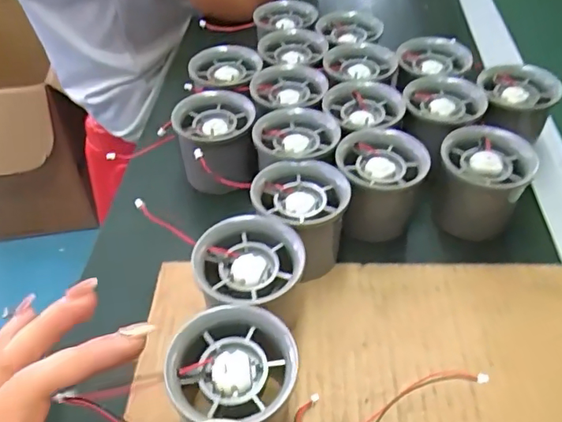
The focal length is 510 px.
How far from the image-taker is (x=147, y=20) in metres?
0.694

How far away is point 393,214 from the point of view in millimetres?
328

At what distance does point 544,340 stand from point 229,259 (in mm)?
175

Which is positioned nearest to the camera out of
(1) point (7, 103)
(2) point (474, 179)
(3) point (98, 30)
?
(2) point (474, 179)

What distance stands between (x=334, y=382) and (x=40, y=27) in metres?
0.658

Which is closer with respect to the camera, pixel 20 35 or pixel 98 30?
pixel 98 30

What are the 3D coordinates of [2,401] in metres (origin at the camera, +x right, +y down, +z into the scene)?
(-0.094, 0.064, 0.171)

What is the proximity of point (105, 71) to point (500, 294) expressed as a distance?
63.6 centimetres

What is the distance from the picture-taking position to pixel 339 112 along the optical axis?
362 mm

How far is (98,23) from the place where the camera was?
2.259 feet

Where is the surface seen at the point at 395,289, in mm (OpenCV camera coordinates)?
(68, 47, 304)

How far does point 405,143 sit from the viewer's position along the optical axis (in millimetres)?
324

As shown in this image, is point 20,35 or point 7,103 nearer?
point 7,103

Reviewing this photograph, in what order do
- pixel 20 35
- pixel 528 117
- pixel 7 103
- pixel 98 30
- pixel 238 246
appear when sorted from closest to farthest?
pixel 238 246
pixel 528 117
pixel 98 30
pixel 7 103
pixel 20 35

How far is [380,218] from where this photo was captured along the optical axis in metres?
0.328

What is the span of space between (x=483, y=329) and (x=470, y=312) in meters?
0.012

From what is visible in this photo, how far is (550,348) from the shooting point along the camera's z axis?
271 mm

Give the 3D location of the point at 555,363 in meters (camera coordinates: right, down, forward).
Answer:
(0.143, 0.079, 0.266)

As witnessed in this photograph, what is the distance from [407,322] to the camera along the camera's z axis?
0.945 feet

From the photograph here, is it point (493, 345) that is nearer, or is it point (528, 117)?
point (493, 345)

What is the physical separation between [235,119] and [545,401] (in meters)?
0.251

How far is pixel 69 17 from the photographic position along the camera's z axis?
68.4 cm

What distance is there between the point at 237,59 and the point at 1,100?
812 millimetres
